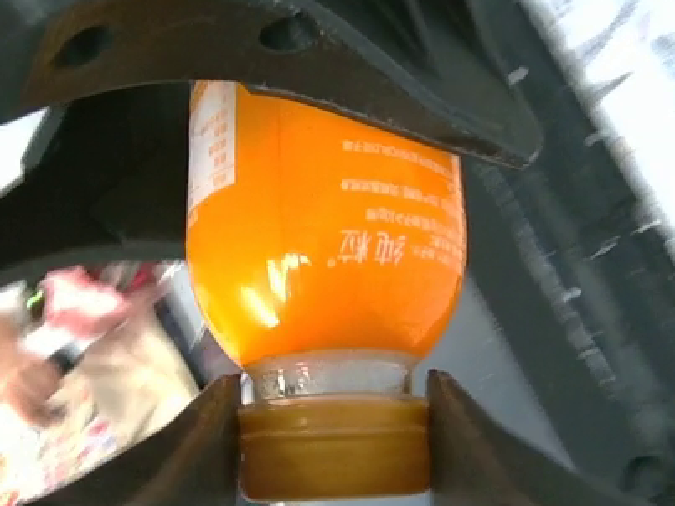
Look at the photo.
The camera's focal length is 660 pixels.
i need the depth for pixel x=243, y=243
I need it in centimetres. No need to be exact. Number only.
13
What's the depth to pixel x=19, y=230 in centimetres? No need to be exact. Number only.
15
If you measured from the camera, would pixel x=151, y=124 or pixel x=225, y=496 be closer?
pixel x=225, y=496
